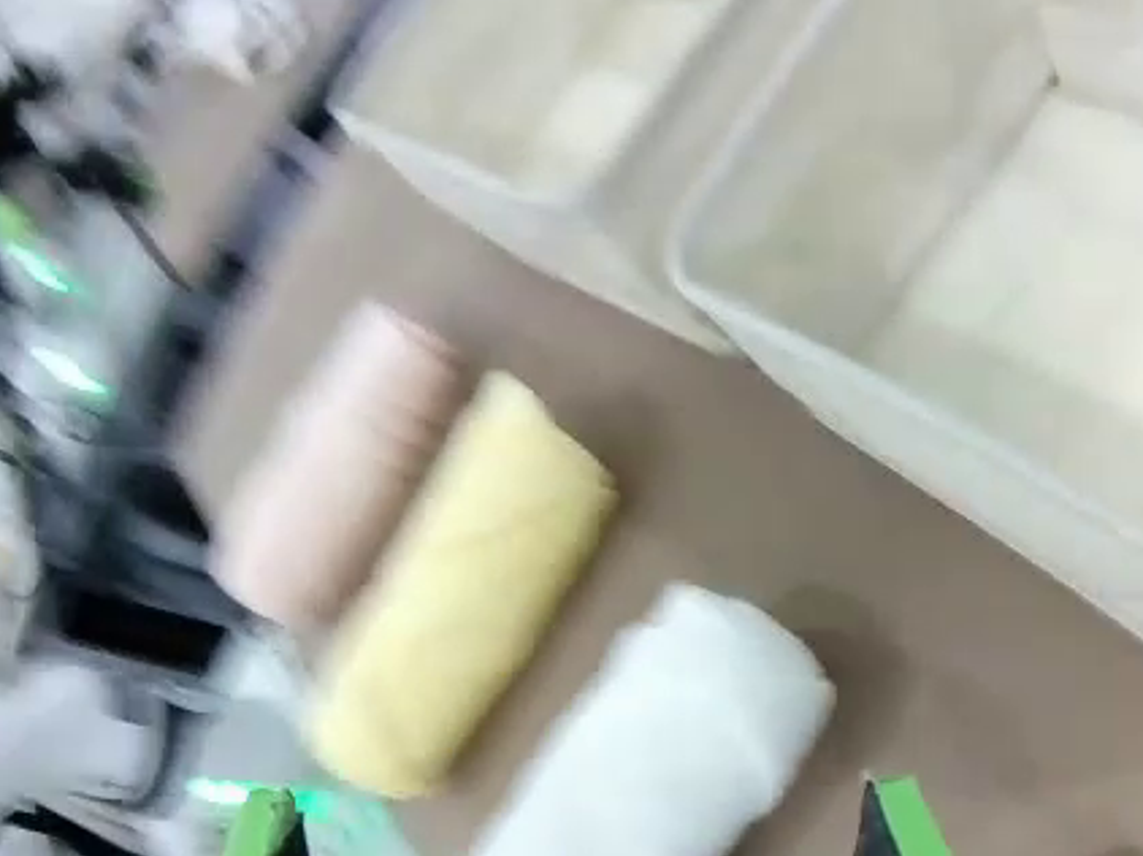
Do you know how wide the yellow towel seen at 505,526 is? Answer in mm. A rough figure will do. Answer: 92mm.
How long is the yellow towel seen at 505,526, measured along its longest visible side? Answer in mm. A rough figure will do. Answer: 214mm.
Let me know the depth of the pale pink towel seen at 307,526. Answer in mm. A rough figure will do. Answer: 641mm.
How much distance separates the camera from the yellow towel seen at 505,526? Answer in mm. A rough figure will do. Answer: 473mm.
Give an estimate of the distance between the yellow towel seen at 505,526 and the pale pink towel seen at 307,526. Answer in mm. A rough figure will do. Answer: 226mm.
